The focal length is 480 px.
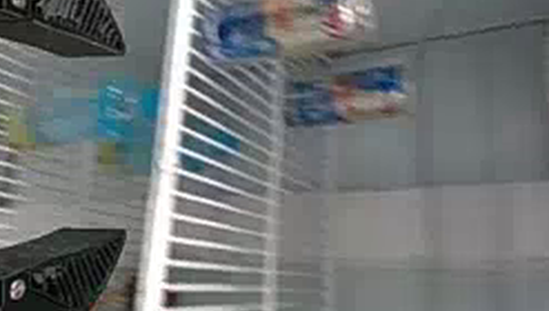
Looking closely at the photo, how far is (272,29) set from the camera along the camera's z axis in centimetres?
36.8

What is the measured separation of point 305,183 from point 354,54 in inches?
7.54

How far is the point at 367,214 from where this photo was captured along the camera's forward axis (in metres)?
0.617

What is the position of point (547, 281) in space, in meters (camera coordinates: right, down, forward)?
(0.301, 0.138, 0.528)

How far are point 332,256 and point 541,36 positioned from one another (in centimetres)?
37.3

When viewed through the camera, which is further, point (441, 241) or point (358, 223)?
point (358, 223)

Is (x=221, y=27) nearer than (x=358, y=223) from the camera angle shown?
Yes

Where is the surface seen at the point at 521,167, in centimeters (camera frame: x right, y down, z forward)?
(29.2, 1.4, 56.4)

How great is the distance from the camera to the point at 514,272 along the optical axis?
543mm

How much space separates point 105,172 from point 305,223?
10.97 inches

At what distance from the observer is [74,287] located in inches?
5.56

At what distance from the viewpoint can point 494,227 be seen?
1.791 feet

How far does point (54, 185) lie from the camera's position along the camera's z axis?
0.640 m

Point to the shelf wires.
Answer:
(187, 149)

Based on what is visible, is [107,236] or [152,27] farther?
[152,27]

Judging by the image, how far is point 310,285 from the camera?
24.94 inches

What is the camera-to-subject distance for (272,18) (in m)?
0.365

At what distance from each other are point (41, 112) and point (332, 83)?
1.025ft
